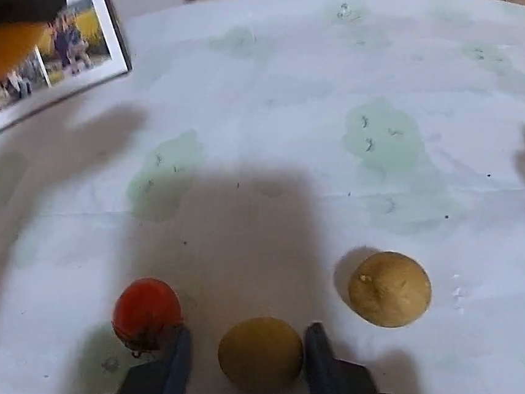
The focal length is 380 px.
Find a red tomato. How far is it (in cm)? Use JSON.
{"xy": [148, 313], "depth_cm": 12.7}
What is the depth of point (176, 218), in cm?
18.3
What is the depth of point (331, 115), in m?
0.212
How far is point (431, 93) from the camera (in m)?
0.211
